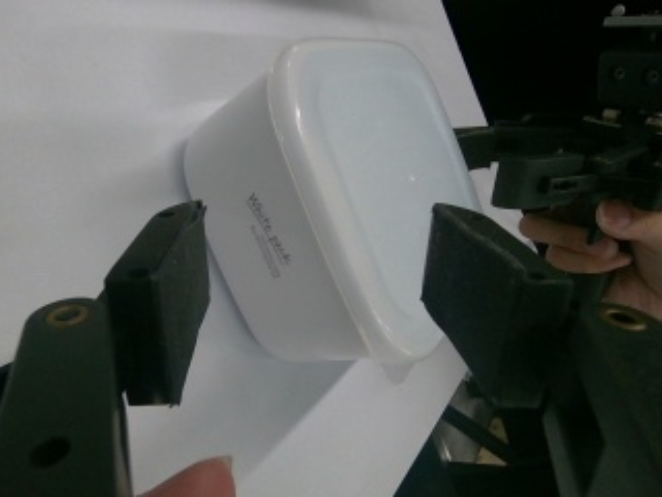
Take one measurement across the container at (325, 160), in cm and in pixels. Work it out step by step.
Actual span: about 10.3 cm
Edge pixels: (281, 53), (395, 362)
Apparent span = sqrt((395 - 281)^2 + (362 - 53)^2) = 329 px
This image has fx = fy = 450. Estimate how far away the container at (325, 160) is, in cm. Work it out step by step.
Depth = focal length * actual span / apparent span = 450 * 10.3 / 329 = 14.1 cm
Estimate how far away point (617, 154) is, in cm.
21.4
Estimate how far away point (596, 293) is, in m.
0.278
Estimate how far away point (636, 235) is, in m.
0.237
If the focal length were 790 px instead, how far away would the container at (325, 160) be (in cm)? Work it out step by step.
Depth = focal length * actual span / apparent span = 790 * 10.3 / 329 = 24.7 cm
